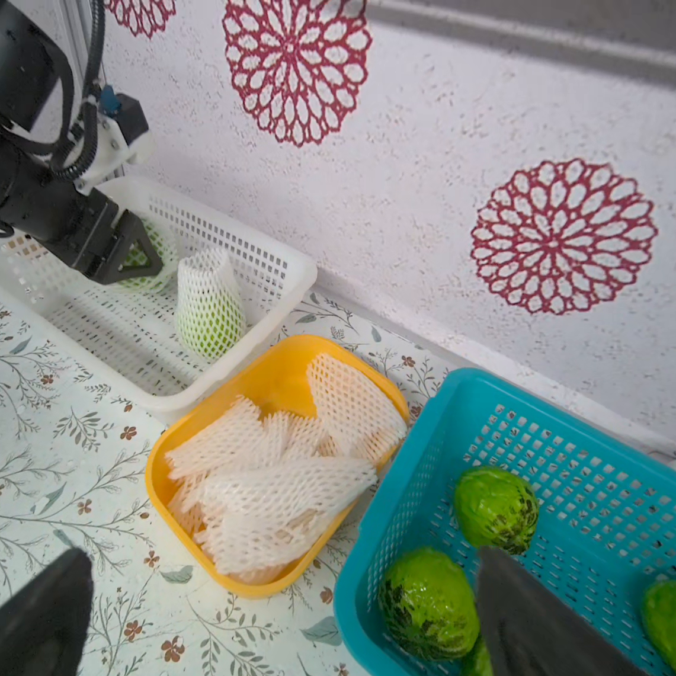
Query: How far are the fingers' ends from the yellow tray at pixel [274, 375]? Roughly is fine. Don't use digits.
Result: Thirty-seven centimetres
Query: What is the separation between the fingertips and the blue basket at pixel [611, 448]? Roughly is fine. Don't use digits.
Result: Thirty-seven centimetres
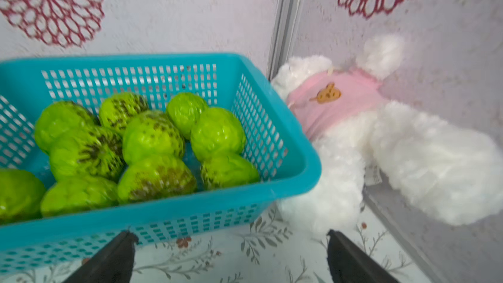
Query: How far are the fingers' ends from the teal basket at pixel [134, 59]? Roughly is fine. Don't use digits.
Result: Thirty centimetres
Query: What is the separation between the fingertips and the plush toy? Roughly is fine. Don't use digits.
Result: Seventeen centimetres
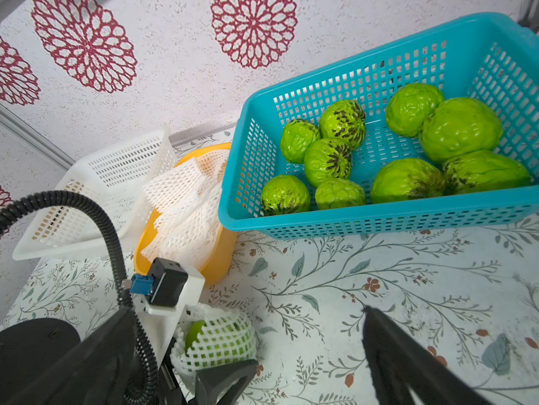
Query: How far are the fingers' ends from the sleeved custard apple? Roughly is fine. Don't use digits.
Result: Sixteen centimetres
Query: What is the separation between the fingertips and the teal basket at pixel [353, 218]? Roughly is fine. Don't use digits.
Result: Sixteen centimetres
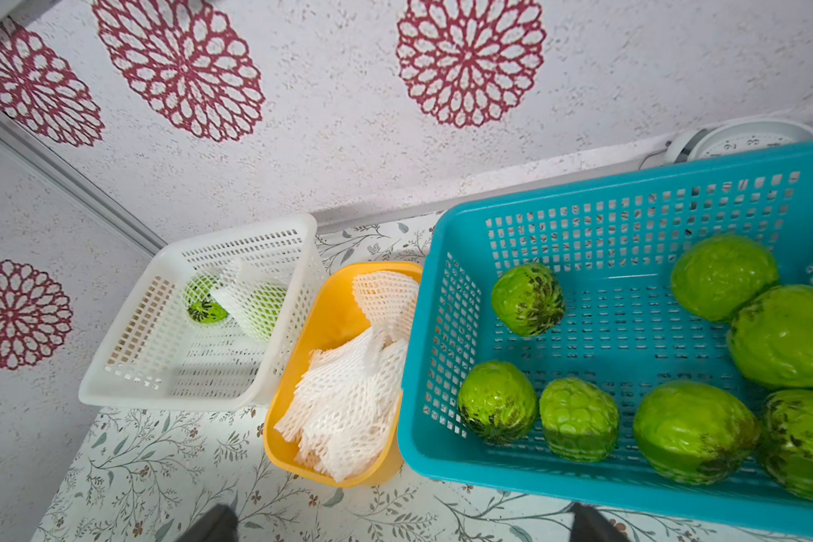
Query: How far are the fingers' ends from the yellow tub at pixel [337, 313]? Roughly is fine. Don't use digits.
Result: Forty-three centimetres
